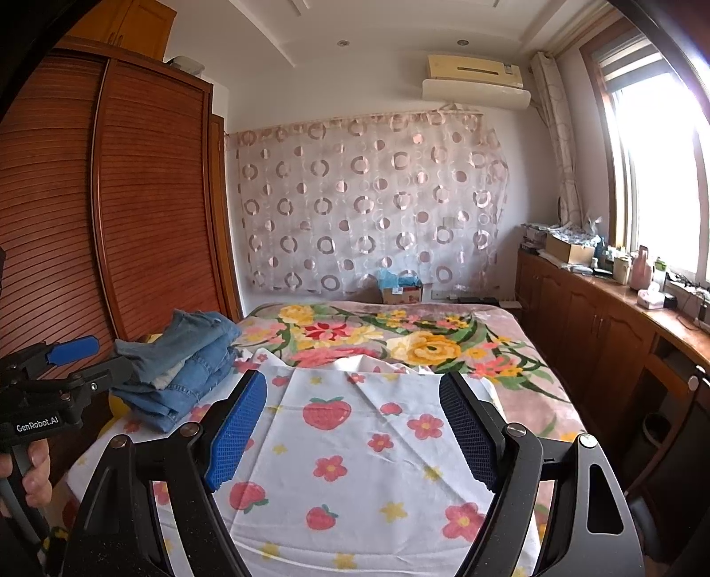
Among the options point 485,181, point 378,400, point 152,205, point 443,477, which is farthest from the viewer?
point 485,181

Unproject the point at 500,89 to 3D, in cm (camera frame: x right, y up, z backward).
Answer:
(104.6, 153.6, -134.6)

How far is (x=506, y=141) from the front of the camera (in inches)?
64.81

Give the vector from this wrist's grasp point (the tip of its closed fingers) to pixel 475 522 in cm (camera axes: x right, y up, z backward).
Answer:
(14.2, -21.2, -10.7)

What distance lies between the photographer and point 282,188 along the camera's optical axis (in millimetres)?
2039

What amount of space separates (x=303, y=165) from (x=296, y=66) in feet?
3.111

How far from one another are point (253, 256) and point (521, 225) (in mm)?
2193

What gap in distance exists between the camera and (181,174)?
0.989 m

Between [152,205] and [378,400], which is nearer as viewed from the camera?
[378,400]

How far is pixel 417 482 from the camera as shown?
1.013 ft

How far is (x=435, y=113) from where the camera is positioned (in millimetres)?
1674

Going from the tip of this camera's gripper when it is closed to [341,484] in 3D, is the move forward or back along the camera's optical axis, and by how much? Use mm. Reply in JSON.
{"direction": "forward", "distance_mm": 188}

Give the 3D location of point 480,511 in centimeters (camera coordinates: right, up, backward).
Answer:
(15.4, -24.4, -24.9)

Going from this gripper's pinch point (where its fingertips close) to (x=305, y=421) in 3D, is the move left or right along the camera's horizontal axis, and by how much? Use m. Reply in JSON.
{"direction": "left", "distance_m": 0.079}

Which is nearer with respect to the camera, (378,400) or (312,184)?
(378,400)

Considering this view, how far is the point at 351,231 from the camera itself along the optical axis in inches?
82.49

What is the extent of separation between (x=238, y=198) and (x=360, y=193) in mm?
1016

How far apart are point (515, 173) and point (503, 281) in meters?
0.867

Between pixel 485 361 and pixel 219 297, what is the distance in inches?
50.32

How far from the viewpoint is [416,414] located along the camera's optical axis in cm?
43.4

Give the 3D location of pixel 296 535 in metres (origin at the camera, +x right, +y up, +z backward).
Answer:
(-0.064, -0.260, -0.243)

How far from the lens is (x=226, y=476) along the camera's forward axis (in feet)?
0.244

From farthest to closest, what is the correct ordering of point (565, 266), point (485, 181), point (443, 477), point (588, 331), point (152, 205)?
point (485, 181)
point (565, 266)
point (588, 331)
point (152, 205)
point (443, 477)

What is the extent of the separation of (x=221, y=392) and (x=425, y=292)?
1850 mm

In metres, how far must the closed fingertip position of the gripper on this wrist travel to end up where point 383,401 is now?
0.372

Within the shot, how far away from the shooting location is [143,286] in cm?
85.6

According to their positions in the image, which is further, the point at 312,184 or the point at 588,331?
the point at 312,184
